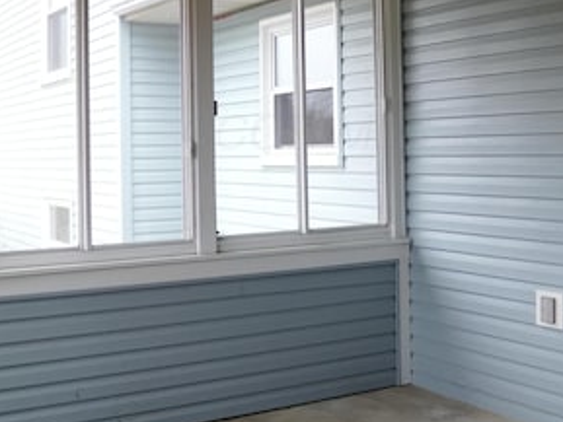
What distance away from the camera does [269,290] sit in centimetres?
462

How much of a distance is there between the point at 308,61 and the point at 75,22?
149cm

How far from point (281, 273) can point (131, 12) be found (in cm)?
158

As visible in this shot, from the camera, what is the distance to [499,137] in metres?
4.36

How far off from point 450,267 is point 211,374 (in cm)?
142

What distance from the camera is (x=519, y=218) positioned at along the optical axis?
14.1 feet

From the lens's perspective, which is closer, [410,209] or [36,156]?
[36,156]

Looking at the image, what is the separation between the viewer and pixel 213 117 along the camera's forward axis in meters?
4.42

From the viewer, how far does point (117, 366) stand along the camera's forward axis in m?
4.23

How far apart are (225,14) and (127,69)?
641 millimetres

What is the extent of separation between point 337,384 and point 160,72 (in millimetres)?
1971

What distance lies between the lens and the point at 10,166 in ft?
13.1

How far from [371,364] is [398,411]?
0.44 metres

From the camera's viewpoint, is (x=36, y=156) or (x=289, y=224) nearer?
(x=36, y=156)

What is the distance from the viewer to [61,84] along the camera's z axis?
13.4 feet

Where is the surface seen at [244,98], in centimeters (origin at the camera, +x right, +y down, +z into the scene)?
(-21, -63, 475)

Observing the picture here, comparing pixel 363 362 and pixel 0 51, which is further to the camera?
pixel 363 362

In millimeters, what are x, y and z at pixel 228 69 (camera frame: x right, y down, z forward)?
(-285, -774, 4614)

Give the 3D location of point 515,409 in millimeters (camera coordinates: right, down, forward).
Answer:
(1177, 992, 4385)

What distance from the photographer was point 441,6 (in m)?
4.66

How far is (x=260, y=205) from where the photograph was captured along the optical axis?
4.77 m
